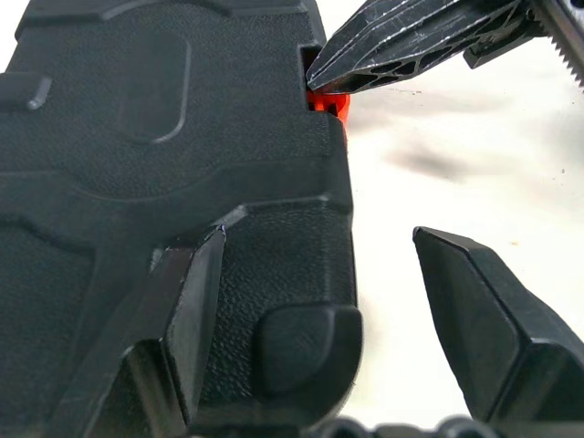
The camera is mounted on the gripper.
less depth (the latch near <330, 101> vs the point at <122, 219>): point at <122, 219>
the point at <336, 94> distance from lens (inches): 5.4
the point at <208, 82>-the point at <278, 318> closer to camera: point at <278, 318>
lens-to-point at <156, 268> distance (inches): 3.0
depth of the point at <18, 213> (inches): 4.3
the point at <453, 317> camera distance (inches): 3.2
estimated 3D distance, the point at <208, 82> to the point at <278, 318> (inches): 3.7
